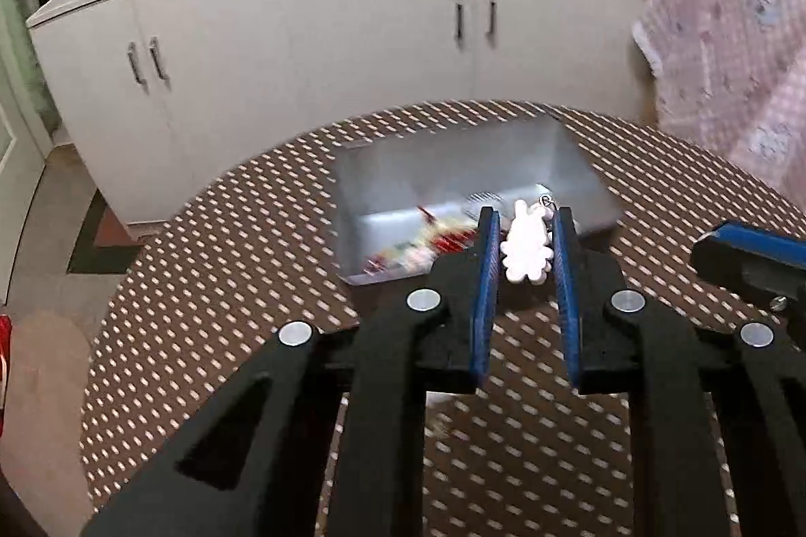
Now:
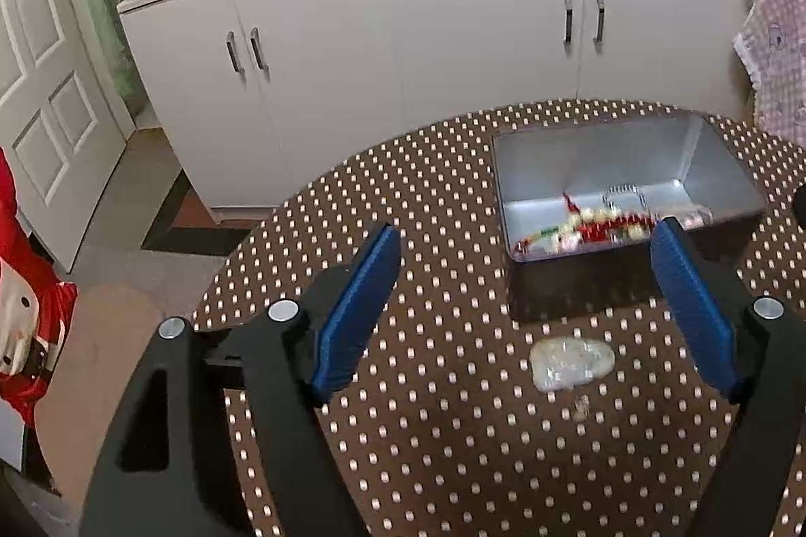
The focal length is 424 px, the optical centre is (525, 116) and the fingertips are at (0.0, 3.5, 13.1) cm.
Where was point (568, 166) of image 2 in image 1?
[424, 177]
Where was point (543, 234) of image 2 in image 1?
[398, 249]
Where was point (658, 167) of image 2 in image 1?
[522, 172]
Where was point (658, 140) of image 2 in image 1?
[520, 146]
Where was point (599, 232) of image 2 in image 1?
[456, 245]
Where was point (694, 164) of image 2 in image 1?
[557, 170]
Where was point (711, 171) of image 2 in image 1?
[573, 177]
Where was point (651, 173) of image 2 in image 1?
[514, 179]
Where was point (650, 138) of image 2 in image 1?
[512, 144]
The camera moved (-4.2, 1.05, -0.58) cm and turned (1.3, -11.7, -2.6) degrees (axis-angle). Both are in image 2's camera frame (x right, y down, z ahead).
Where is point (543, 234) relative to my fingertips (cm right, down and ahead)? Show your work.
Match in image 1: (398, 249)
Lens distortion: too large to triangulate
Estimated depth ≈ 26.3 cm
Right of the camera ≈ 1.1 cm
Down from the camera ≈ 7.5 cm
Offset = (right, down, depth) - fingertips = (1.1, 7.5, 26.3) - (0.0, 3.5, 13.1) = (1.1, 4.0, 13.2) cm
Is that point where the fingertips would close? no
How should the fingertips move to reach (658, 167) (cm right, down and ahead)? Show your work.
Match in image 1: (522, 172)
Lens distortion: too large to triangulate
Estimated depth ≈ 28.8 cm
Right of the camera ≈ 9.4 cm
Down from the camera ≈ 3.6 cm
Offset = (right, down, depth) - fingertips = (9.4, 3.6, 28.8) - (0.0, 3.5, 13.1) = (9.4, 0.1, 15.7) cm
Is that point where the fingertips would close? no
